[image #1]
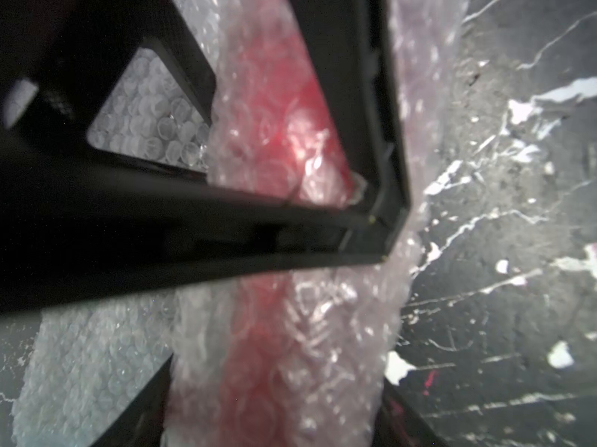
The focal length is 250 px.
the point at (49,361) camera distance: 0.151 metres
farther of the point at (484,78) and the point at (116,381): the point at (116,381)
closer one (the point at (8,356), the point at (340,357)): the point at (340,357)
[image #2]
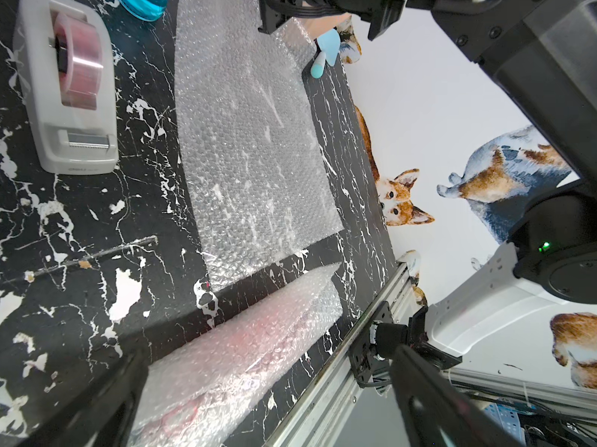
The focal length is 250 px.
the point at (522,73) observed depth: 0.176 metres
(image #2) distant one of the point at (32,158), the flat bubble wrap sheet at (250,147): the flat bubble wrap sheet at (250,147)
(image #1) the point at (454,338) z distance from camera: 0.102 metres
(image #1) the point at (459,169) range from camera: 0.099 metres
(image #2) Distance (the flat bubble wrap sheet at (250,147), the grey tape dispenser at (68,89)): 0.220 metres
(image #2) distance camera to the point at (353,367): 0.468 metres
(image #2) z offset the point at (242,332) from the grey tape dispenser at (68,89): 0.082 metres
